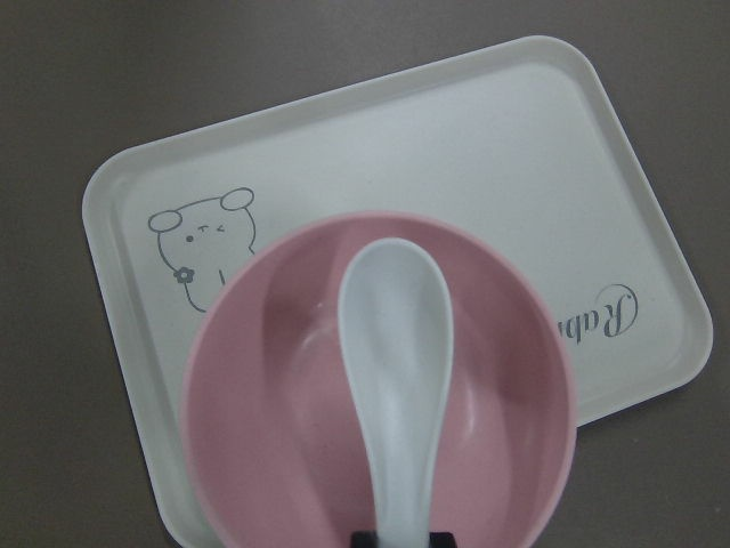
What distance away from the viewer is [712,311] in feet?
1.01

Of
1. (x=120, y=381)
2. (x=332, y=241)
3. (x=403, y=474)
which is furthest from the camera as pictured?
(x=120, y=381)

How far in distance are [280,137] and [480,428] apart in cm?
19.6

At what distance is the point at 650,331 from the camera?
0.988ft

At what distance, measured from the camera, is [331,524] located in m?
0.22

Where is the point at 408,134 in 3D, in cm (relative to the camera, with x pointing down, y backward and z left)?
(-8.5, -31.7, -2.6)

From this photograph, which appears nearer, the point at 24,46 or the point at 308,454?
the point at 308,454

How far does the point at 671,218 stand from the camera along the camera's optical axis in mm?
318

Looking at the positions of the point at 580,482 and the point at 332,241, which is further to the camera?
the point at 580,482

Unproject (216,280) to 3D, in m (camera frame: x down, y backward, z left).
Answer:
(0.002, -0.291, 0.082)

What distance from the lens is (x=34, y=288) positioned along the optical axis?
11.24 inches

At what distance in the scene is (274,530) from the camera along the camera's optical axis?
0.643ft

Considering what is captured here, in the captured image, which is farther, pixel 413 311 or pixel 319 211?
pixel 319 211

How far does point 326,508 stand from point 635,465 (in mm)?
173

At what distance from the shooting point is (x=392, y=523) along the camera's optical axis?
15.3 cm

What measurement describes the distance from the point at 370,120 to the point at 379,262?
0.532ft

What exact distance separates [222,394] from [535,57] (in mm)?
274

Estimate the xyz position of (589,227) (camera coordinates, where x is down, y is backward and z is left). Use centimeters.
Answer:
(-2.9, -31.2, -13.1)

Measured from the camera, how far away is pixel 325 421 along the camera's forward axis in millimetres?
240

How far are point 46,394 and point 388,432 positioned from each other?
8.11 inches

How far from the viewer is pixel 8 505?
0.26m

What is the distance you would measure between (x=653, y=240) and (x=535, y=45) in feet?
0.45

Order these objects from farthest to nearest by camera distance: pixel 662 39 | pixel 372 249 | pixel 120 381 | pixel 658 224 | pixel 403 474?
pixel 662 39 → pixel 658 224 → pixel 120 381 → pixel 372 249 → pixel 403 474
